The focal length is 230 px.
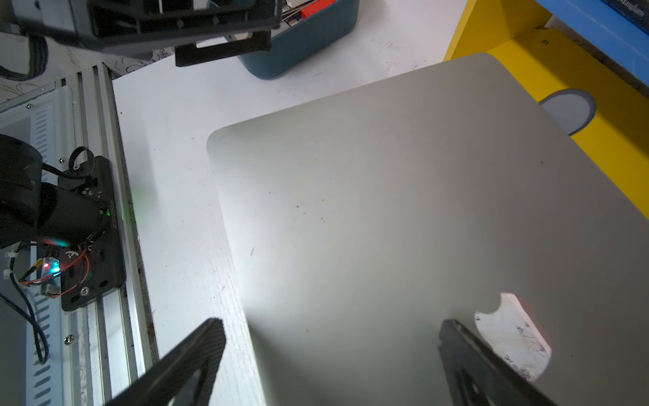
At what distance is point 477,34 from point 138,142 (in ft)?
1.734

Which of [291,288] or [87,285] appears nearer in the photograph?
[291,288]

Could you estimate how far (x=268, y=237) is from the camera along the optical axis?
112 millimetres

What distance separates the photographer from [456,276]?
0.338 ft

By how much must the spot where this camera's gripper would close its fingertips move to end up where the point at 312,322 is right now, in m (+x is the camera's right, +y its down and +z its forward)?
(-0.006, -0.003, 0.000)

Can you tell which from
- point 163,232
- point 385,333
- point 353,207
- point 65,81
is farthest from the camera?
point 65,81

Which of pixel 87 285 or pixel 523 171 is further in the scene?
pixel 87 285

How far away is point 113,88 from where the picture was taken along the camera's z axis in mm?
415

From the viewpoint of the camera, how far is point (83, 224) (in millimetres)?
286

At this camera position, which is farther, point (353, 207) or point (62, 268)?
point (62, 268)

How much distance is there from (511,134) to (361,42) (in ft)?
1.144

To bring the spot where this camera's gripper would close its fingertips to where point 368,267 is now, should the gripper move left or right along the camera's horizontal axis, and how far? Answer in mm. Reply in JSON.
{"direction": "right", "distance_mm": 19}

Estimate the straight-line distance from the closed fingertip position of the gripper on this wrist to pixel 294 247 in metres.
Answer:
0.037

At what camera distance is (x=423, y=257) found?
107 millimetres

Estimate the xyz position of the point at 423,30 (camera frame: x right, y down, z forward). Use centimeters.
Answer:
(17.0, -28.1, 40.0)

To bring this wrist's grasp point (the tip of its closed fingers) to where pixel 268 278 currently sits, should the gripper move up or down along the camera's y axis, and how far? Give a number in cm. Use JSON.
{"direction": "up", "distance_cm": 1.8}

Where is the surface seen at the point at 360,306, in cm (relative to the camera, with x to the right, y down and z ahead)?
(1.5, 4.2, 9.8)

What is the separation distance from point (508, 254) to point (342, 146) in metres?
0.097

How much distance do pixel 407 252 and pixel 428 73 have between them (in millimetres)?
118

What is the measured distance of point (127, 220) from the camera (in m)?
0.321

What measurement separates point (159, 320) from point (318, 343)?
279 mm

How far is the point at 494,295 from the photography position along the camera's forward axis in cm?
9.9

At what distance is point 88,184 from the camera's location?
327mm

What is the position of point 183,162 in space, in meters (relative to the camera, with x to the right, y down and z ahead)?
(-0.217, -0.055, 0.345)

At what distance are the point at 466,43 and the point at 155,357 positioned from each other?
0.545m

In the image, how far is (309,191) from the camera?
0.398 ft

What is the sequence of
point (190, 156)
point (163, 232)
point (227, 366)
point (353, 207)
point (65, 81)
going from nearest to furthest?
point (353, 207)
point (227, 366)
point (163, 232)
point (190, 156)
point (65, 81)
